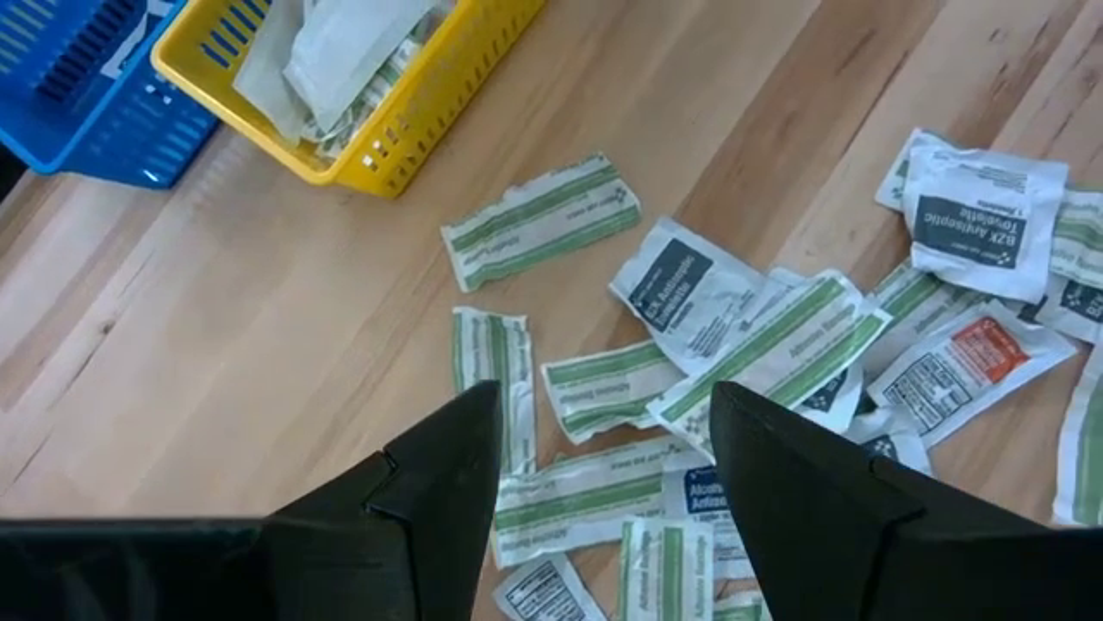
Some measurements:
Give your best guess for how wide the green-and-white strip packet seen at [576, 206] is. In cm, please.
3.5
If you measured the green-and-white strip packet seen at [576, 206] with a tape, what would you get along its longest side (cm)?
8.3
I need the actual distance from the green-and-white strip packet seen at [576, 206] to the yellow bin seen at [200, 50], not the on-screen one. In cm, please.
17.8
Please tell me the depth of the yellow bin as seen from the camera. In cm, please.
24.2
